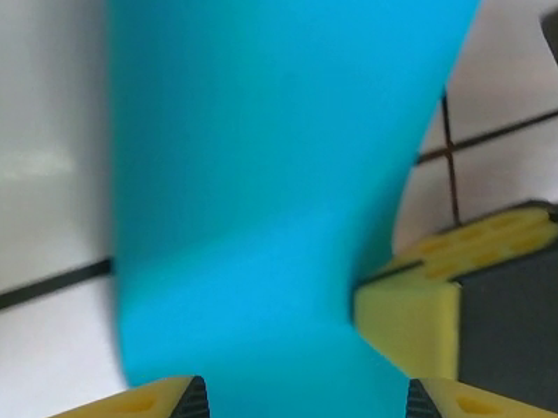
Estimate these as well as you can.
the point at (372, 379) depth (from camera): 182 millimeters
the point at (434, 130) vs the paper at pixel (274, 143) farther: the point at (434, 130)
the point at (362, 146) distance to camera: 165 millimeters
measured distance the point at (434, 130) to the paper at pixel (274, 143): 74 millimeters
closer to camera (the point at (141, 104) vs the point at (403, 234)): the point at (141, 104)
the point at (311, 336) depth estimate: 163 millimeters
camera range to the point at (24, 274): 115 millimeters
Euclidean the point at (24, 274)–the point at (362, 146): 98 millimeters
